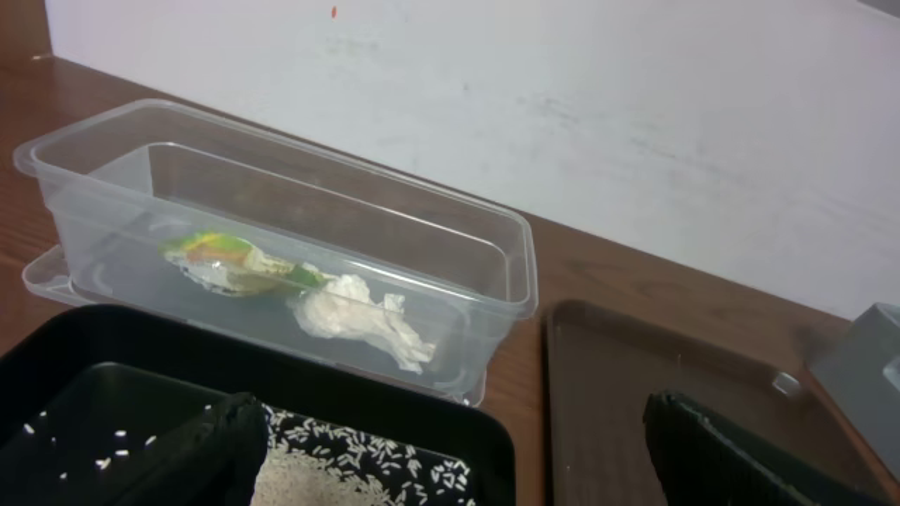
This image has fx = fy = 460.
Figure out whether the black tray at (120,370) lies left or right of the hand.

left

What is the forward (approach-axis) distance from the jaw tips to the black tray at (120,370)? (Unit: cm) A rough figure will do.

14

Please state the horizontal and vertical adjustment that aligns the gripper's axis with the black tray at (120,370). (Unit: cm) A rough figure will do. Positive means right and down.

[-20, 11]

